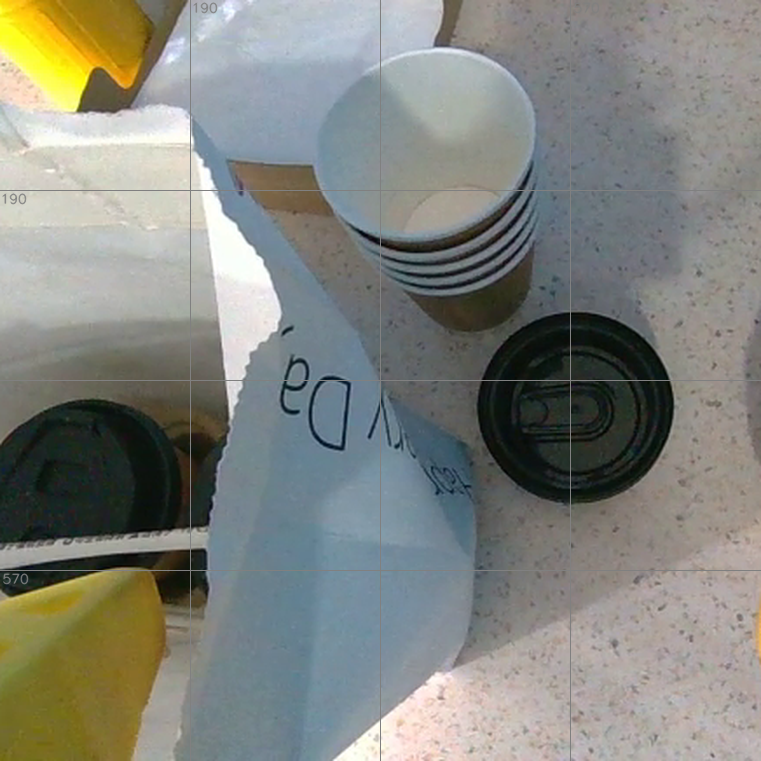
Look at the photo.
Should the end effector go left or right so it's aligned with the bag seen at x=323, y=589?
left
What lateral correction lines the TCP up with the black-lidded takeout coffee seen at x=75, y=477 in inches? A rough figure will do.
6 to the left
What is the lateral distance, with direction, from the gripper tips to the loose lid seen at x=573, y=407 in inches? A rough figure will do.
2 to the right
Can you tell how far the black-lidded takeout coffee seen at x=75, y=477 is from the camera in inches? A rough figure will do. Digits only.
11
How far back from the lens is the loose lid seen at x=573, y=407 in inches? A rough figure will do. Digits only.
13
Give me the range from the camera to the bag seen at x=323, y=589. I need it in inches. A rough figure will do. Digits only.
6
